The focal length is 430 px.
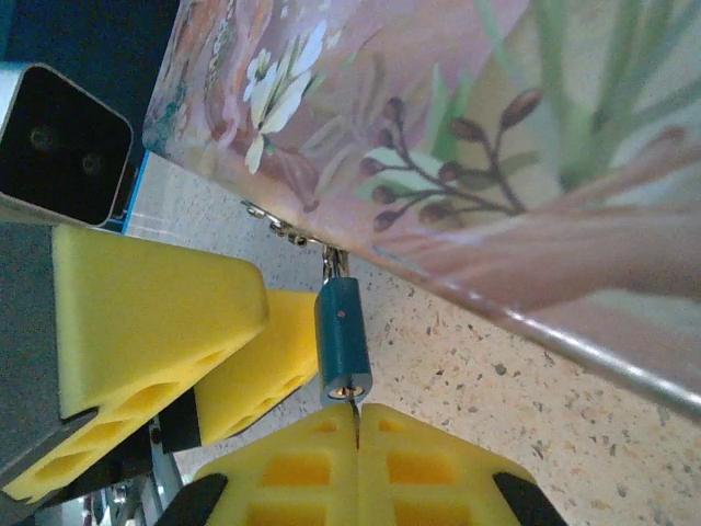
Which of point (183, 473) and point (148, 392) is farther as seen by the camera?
point (183, 473)

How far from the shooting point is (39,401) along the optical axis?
6.9 centimetres

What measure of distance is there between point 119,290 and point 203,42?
0.102 metres

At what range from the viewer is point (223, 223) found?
1.055 ft

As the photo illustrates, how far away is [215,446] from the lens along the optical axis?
10.40 inches

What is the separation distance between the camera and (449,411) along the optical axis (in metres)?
0.143

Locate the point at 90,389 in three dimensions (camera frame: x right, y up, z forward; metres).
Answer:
(-0.042, -0.020, 0.068)

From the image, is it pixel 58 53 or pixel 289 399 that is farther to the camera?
pixel 58 53

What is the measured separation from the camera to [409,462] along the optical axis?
0.072 metres

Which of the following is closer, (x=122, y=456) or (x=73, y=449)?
(x=73, y=449)

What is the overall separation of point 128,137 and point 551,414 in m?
0.173

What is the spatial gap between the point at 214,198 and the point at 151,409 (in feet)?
0.937

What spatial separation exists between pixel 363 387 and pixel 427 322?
0.234 ft

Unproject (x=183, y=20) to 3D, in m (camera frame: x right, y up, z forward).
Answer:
(-0.067, 0.098, 0.168)

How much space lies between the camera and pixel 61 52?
0.543m

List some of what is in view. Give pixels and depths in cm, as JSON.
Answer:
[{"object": "key", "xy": [356, 419], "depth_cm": 8.3}, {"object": "padlock", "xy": [343, 332], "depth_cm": 9.1}]

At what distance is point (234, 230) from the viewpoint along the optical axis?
0.998ft

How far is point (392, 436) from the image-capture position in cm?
7.5
